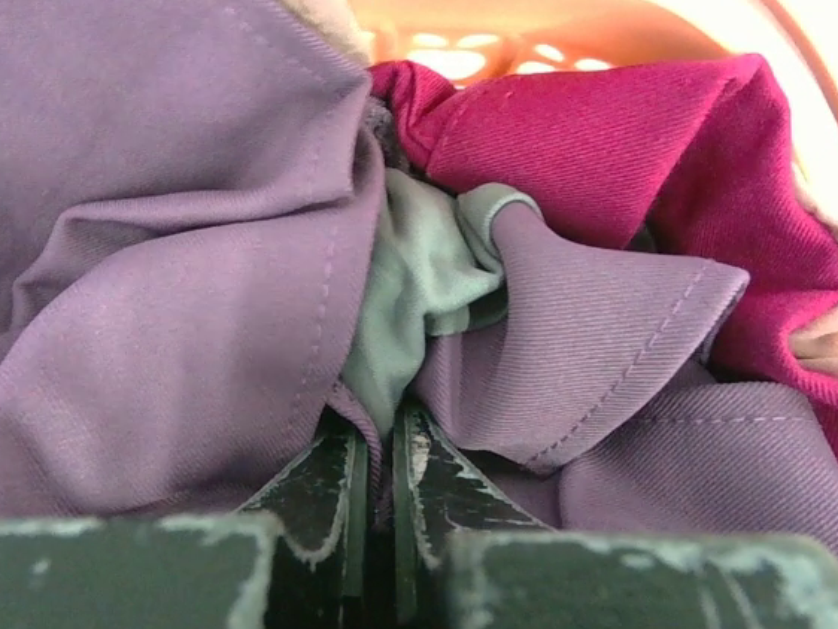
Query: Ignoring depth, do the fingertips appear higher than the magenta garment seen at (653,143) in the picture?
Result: No.
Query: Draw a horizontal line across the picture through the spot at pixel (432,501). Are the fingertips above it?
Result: Yes.
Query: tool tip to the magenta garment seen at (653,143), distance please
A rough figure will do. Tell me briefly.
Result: 79 mm in a straight line.
